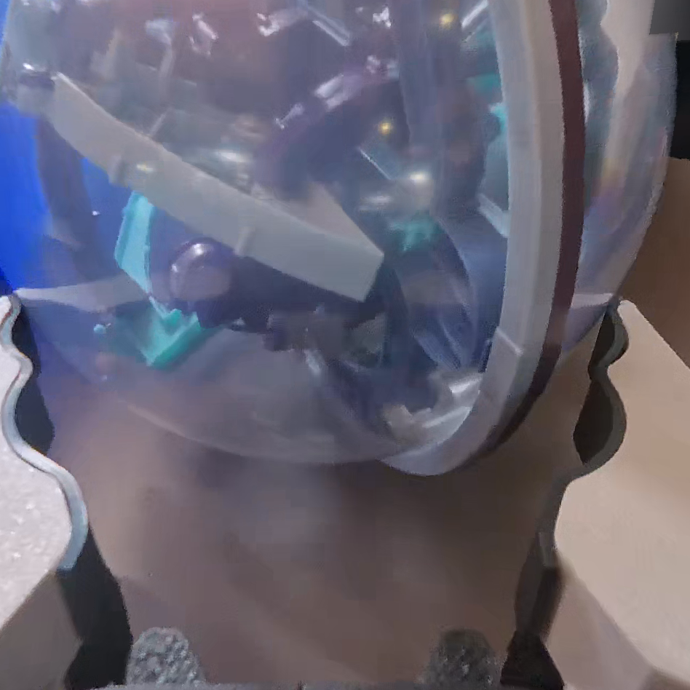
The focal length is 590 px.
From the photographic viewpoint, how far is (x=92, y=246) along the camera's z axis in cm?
9.4

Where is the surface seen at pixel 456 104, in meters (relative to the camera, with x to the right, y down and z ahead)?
(0.014, -0.032, 0.077)

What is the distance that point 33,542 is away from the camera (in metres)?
0.07

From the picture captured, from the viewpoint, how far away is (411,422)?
0.334ft

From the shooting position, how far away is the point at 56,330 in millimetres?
110

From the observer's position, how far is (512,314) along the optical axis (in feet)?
0.27

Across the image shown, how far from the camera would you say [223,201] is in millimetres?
82

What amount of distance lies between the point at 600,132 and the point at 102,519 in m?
0.16

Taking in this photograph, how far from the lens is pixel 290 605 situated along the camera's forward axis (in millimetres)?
163

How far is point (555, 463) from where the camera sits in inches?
7.90

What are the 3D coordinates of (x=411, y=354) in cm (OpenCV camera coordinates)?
(1.0, 0.1, 9.4)

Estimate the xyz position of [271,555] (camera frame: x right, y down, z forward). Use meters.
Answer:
(-0.022, 0.061, 0.171)

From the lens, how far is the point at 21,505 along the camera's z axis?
2.91 inches
